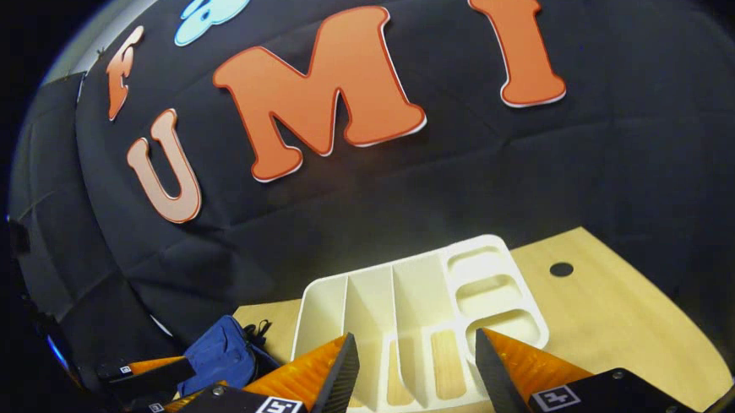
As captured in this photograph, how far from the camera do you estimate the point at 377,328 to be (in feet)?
1.546

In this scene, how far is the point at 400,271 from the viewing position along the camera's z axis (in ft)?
1.381

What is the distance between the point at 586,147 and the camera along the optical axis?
42.8 cm

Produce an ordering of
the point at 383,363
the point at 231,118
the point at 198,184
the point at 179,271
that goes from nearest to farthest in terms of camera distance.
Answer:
the point at 383,363 < the point at 231,118 < the point at 198,184 < the point at 179,271

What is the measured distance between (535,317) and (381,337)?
1.043 ft

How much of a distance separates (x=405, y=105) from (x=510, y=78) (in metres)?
0.209

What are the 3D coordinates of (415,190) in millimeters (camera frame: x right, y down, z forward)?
(92, -35, 513)

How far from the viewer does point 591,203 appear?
48.8 centimetres

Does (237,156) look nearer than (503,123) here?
No

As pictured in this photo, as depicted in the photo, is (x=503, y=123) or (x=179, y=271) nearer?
(x=503, y=123)

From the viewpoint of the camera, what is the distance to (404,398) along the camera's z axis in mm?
309

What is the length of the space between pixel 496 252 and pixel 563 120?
34.8 cm

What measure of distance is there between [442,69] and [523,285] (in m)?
0.409

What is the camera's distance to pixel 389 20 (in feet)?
1.200

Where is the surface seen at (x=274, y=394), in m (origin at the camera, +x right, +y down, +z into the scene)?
(-0.041, 0.082, 0.077)

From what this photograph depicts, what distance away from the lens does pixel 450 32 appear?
1.207 ft

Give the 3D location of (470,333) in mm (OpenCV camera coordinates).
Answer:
(115, 168, 265)

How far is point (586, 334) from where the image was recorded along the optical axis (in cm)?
27.7

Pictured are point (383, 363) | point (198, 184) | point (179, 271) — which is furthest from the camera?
point (179, 271)

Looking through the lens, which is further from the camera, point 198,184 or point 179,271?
point 179,271

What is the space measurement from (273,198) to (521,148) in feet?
1.684

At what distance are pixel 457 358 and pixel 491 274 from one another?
0.598 ft

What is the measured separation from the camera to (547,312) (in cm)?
36.9
